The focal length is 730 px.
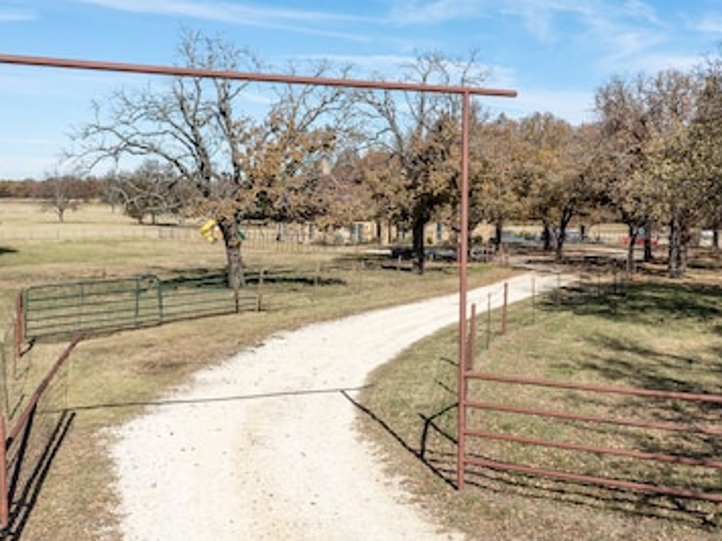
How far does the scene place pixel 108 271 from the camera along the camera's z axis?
42987mm

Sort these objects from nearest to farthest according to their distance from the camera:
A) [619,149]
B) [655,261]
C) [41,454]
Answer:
[41,454], [619,149], [655,261]

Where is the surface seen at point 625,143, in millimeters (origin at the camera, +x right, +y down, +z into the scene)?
(14107, -6764, 38918)

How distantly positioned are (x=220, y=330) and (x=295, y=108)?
12395 millimetres

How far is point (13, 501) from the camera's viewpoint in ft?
30.0

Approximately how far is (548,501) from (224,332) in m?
13.4

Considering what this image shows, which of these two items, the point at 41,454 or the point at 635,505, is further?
the point at 41,454

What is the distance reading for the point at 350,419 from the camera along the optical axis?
41.6ft

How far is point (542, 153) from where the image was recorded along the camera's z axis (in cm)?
4644

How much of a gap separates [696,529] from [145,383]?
11.0 meters

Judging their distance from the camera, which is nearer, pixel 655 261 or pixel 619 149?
pixel 619 149

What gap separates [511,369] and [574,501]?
7.38 meters

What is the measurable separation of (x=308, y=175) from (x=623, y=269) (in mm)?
23630

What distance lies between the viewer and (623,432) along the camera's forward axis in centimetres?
1200

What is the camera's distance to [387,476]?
10077 millimetres

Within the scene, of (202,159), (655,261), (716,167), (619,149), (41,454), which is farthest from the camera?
(655,261)

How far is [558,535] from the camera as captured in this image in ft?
27.0

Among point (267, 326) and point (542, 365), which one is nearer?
point (542, 365)

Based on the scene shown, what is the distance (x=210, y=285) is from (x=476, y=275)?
1428 cm

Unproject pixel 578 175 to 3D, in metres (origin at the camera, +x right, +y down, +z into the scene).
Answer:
(12.32, -5.34, 41.26)

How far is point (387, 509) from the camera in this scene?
8995 mm

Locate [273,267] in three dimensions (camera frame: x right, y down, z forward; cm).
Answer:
(-540, -17, 4506)

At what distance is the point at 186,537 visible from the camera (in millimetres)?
8218
